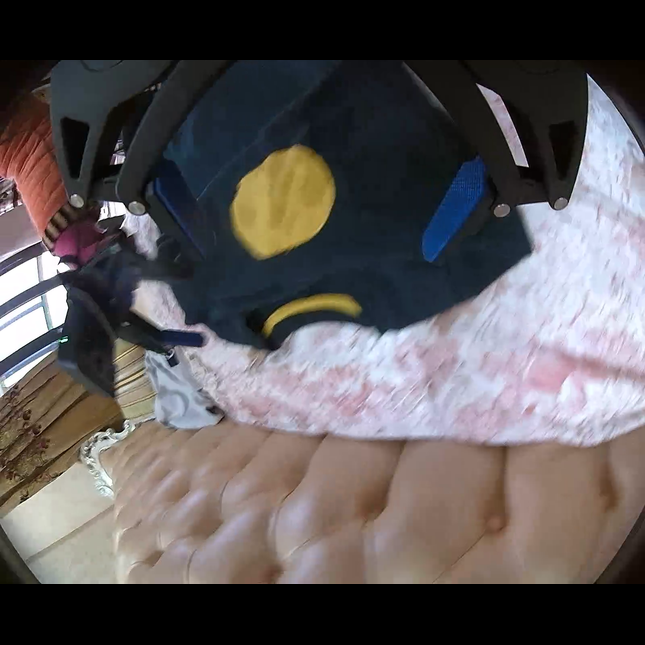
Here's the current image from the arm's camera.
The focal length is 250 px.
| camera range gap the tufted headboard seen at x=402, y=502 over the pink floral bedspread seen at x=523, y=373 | 0.062 m. |
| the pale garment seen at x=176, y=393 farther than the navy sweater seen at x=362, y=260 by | 0.437 m. |
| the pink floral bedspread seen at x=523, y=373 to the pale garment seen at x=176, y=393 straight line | 0.727 m. |
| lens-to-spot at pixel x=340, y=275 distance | 0.184 m. |
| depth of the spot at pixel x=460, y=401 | 0.190 m. |
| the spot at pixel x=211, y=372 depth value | 0.433 m. |
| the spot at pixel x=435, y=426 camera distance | 0.224 m. |
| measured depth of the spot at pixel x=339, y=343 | 0.235 m. |
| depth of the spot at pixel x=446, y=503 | 0.168 m. |
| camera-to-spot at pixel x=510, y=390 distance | 0.147 m. |
